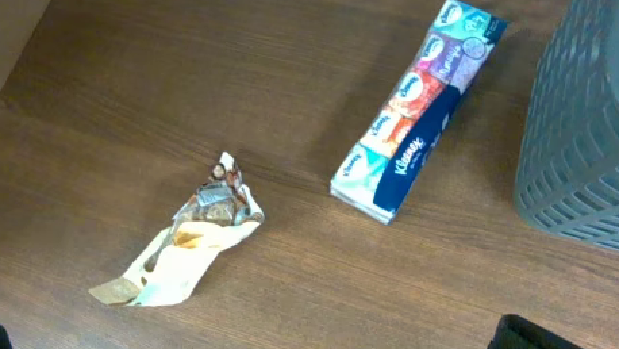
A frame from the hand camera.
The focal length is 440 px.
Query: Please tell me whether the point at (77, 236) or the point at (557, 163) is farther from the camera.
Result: the point at (77, 236)
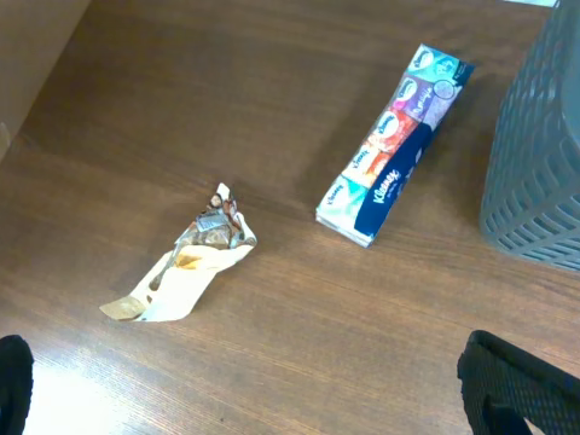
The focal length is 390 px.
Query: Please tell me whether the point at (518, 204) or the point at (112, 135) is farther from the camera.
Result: the point at (112, 135)
